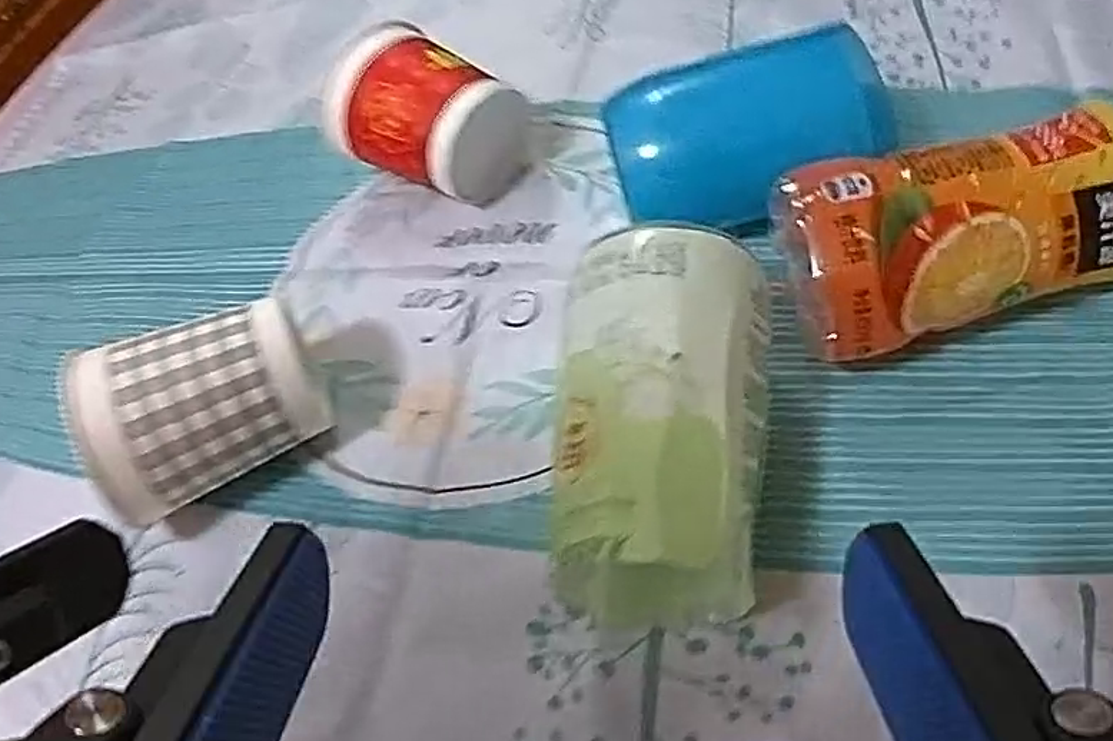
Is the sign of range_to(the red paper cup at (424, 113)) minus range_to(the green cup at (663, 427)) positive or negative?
positive

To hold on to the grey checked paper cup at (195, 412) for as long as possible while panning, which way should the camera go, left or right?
left

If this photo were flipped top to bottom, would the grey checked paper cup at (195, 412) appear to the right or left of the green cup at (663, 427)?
left

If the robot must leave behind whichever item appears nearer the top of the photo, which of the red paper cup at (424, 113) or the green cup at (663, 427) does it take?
the green cup

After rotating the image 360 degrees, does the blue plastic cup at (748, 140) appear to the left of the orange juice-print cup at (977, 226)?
yes

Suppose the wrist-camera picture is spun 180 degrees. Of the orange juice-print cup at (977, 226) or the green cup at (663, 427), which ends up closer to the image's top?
the green cup

